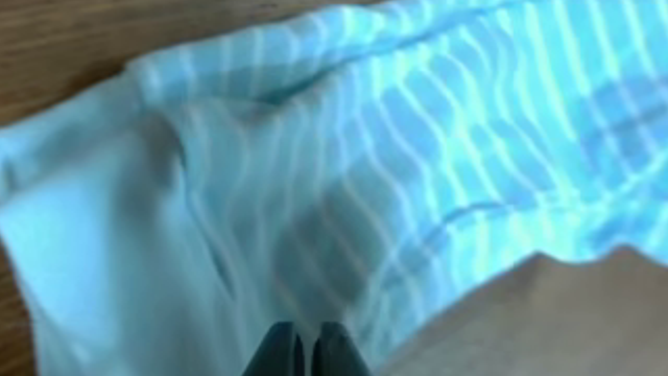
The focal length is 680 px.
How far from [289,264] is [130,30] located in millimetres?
64

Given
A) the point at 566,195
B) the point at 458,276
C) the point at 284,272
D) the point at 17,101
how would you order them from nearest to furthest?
the point at 17,101 → the point at 284,272 → the point at 458,276 → the point at 566,195

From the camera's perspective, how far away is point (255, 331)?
0.150 metres

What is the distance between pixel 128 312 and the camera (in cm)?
13.2

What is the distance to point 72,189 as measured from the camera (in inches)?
4.92

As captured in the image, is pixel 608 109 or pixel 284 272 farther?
pixel 608 109

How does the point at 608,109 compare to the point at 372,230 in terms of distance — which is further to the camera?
the point at 608,109

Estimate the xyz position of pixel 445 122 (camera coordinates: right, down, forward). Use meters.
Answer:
(0.031, -0.019, 0.188)

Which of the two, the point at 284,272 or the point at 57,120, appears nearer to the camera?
the point at 57,120

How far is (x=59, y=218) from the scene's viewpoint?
12.3 centimetres

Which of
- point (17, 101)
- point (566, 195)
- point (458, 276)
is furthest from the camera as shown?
point (566, 195)

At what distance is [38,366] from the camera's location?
133 millimetres

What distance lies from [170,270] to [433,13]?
107 millimetres

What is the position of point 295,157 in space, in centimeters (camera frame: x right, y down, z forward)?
(-0.9, -0.7, 15.8)

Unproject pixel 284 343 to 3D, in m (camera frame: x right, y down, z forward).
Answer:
(-0.006, 0.019, 0.087)

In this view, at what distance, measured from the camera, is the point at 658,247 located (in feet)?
0.745

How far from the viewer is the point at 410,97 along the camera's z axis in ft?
0.600

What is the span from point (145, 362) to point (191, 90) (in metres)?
0.056

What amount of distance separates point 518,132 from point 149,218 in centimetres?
11.8

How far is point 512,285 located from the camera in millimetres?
251

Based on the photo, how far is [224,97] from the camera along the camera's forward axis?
0.152 metres

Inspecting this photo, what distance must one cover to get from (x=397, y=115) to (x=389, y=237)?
3.2cm

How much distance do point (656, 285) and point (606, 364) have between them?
59 millimetres
